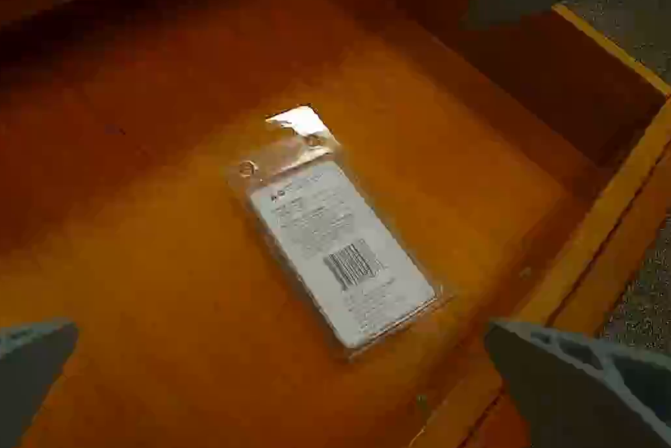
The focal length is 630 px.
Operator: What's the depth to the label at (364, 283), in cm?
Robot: approximately 31.6 cm
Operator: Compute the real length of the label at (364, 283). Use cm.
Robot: approximately 9.8 cm
